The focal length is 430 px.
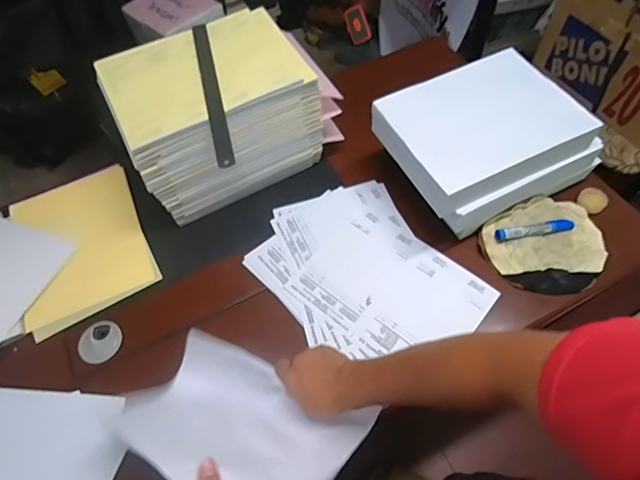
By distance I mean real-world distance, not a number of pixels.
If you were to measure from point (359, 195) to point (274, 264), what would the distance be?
0.20m

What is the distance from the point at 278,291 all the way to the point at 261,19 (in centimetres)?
47.3

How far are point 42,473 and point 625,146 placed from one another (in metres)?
1.49

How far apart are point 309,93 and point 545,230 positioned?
0.45 meters

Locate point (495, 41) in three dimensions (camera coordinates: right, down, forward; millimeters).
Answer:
(716, -811, 1766)

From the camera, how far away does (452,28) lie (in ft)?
5.23

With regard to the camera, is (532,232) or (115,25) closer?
(532,232)

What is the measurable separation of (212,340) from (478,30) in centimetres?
149.1

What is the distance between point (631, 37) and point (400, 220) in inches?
34.74

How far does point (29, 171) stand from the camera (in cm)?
187.5

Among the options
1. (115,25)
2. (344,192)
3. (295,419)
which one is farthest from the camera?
(115,25)

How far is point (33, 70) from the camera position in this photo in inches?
61.05

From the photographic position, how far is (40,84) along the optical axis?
1592 millimetres

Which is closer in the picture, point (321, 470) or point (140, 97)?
point (321, 470)

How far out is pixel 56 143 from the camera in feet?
5.90

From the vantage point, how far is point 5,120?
1649mm

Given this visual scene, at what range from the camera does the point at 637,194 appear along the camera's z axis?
1.69 meters

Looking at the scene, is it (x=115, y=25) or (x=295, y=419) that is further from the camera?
(x=115, y=25)

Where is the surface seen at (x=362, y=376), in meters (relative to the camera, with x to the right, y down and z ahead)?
(0.048, 0.155, 0.489)

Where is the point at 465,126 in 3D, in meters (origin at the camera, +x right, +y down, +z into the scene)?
(0.253, -0.198, 0.750)

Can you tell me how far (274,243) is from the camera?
2.507 ft

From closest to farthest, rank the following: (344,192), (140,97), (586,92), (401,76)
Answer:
1. (140,97)
2. (344,192)
3. (401,76)
4. (586,92)

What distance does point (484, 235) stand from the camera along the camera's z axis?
28.80 inches
